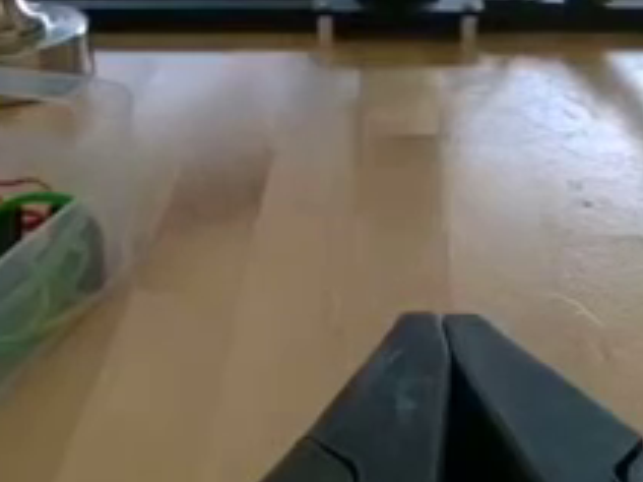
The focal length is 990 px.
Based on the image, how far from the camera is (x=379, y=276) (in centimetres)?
44.3

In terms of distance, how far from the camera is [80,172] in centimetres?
53.1

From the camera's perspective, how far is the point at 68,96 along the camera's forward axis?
0.607 meters

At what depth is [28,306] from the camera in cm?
38.1

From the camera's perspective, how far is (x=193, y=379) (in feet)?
1.246

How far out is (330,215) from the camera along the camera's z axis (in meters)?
0.492

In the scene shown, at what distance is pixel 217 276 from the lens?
445mm

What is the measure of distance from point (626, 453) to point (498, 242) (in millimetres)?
396

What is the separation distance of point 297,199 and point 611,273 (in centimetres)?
16.0

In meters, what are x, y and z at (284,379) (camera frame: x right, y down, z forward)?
(-0.014, 0.052, 0.379)

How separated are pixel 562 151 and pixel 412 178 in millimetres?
92

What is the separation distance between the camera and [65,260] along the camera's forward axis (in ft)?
1.304

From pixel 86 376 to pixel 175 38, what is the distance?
40.4cm

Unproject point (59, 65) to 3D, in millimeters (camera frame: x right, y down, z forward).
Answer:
(-165, -110, 616)

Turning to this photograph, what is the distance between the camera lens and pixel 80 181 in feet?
1.709

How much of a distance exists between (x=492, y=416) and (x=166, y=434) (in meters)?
0.284

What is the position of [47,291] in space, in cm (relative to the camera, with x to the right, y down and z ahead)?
(-10.8, 1.9, 39.2)

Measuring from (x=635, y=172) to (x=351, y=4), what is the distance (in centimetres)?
27.9
